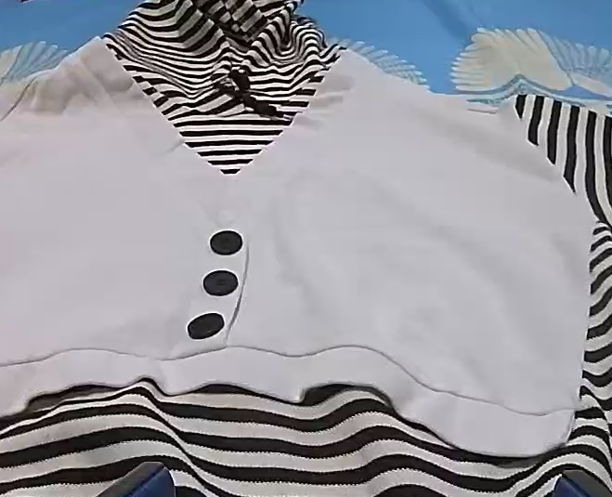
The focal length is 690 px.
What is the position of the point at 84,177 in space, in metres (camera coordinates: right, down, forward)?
(-0.165, -0.054, 0.495)

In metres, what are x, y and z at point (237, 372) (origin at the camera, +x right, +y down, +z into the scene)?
(-0.034, 0.060, 0.331)

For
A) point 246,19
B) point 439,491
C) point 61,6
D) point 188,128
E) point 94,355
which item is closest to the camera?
point 439,491

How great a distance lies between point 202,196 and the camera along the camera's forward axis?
0.469 metres

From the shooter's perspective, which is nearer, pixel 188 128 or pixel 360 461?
pixel 360 461

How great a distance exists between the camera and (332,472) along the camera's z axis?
0.945 ft

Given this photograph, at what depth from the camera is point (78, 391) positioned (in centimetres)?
32.4

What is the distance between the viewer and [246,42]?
0.684 metres

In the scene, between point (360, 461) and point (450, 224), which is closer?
point (360, 461)

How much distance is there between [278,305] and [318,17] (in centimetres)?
50.7

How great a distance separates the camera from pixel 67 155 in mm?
523

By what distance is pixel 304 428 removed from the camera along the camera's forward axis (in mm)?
308

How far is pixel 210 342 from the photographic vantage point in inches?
13.79

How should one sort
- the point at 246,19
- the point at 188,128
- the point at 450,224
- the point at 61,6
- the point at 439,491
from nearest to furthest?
the point at 439,491
the point at 450,224
the point at 188,128
the point at 246,19
the point at 61,6

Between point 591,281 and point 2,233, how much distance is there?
37.6cm

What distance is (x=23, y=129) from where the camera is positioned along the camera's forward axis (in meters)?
0.563

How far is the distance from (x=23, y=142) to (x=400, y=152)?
0.310 meters

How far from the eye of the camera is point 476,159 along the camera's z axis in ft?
1.621

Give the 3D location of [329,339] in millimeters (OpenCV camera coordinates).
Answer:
(12, 46, 345)

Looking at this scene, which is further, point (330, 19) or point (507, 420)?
point (330, 19)

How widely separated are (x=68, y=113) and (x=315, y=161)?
240 mm

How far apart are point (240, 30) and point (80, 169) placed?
260 millimetres

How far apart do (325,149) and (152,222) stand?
0.144 m
